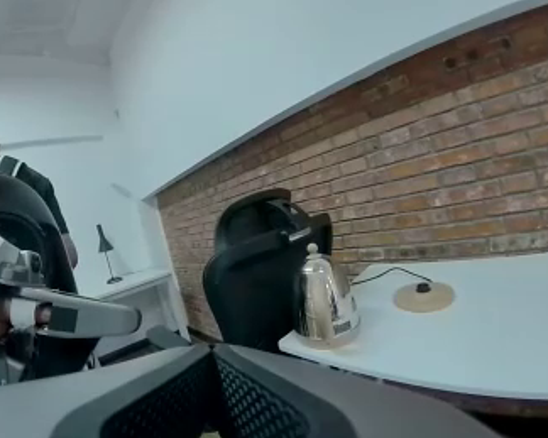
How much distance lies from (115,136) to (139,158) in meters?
0.549

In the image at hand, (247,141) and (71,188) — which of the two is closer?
(247,141)

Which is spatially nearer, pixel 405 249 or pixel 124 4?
pixel 405 249

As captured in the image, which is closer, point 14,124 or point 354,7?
point 354,7

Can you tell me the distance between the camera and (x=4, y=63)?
144.4cm

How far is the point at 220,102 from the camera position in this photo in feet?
4.108

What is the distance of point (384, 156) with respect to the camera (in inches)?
36.82

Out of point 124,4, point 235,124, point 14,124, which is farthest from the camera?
point 124,4

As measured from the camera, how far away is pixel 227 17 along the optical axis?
3.586ft

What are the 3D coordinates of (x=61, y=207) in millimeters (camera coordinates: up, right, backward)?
(112, -1874, -1796)

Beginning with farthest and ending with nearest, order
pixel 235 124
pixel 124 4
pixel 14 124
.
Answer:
pixel 124 4 > pixel 14 124 > pixel 235 124

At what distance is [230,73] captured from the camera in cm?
116.1

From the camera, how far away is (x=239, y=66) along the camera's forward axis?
3.678 feet

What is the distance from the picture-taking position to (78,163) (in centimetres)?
195.4

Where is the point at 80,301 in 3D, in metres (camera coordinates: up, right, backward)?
(-0.072, -0.160, -0.171)

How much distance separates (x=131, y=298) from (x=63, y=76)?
242.4cm

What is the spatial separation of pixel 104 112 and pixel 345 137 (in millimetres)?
2487

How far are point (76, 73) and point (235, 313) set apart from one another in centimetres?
303.0

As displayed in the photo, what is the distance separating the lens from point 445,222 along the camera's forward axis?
835 mm

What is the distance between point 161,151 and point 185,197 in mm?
400

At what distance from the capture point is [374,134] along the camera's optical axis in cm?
94.1

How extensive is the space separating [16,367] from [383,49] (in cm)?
106.2

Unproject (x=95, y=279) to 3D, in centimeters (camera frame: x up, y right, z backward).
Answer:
(-56.1, -158.2, -191.0)
